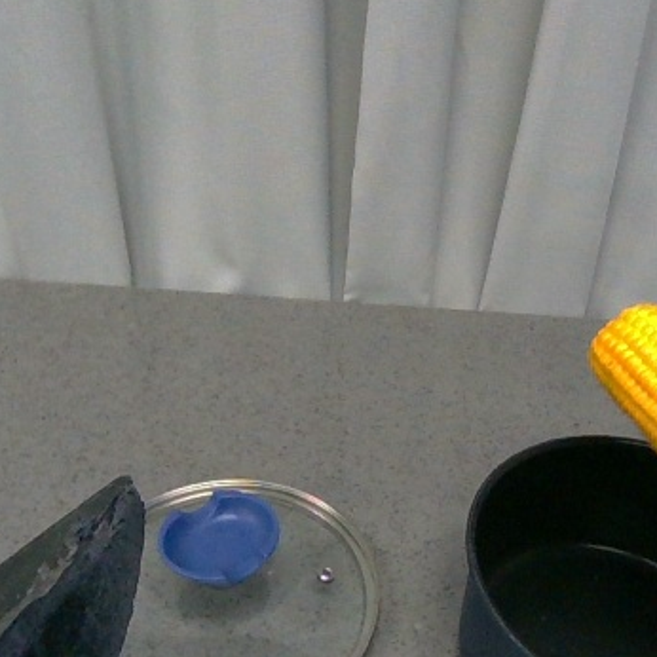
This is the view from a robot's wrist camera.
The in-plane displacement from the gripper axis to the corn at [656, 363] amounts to 10.8 cm right and 9.4 cm down.
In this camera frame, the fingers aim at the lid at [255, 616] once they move down.
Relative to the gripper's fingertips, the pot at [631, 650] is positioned 12.4 cm right, 26.8 cm down and 19.6 cm forward.
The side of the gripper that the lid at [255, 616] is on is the left.
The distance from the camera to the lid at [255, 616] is 41.3 cm.
